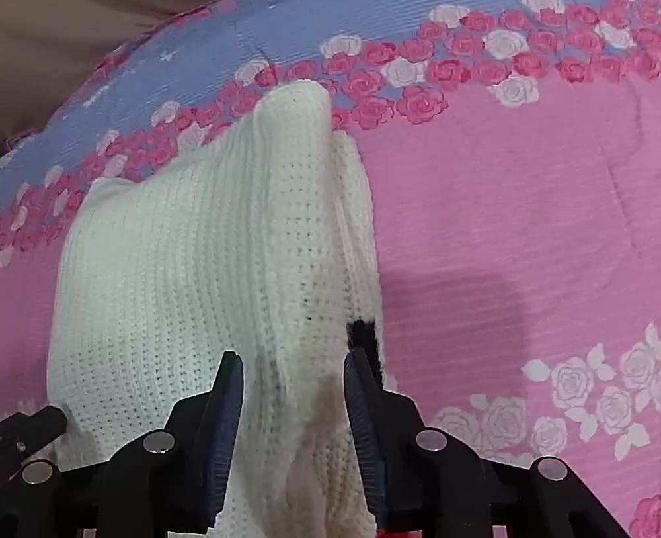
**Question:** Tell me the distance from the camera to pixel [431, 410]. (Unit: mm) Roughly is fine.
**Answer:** Roughly 187mm

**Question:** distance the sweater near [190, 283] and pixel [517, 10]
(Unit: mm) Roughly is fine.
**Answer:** Roughly 329mm

